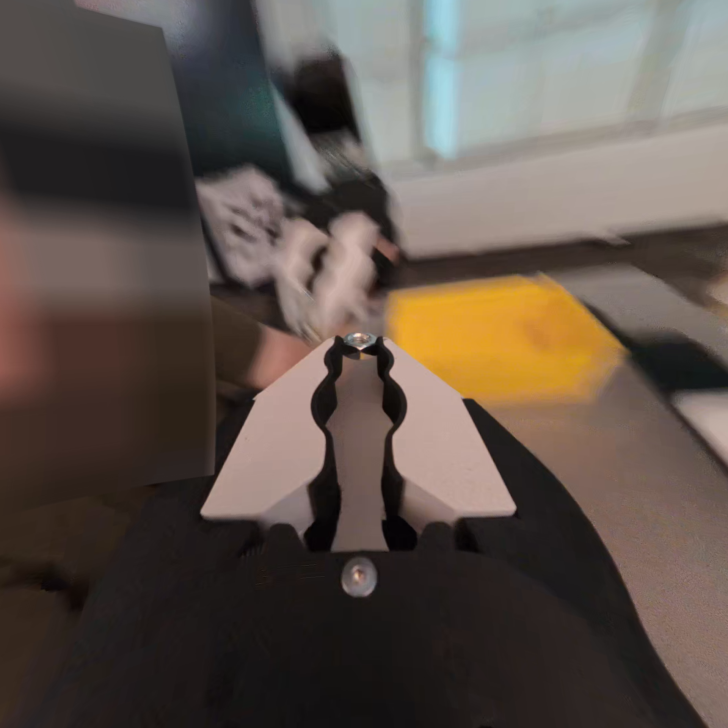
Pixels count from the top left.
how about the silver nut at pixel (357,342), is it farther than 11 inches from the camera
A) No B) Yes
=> A)
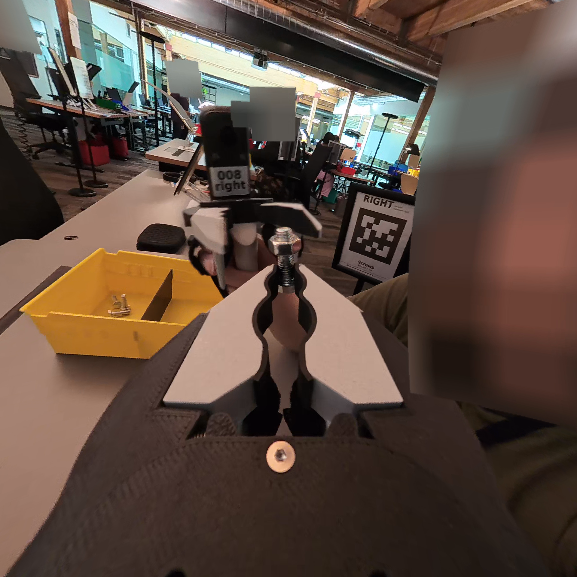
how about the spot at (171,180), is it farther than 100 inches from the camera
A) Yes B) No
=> B)
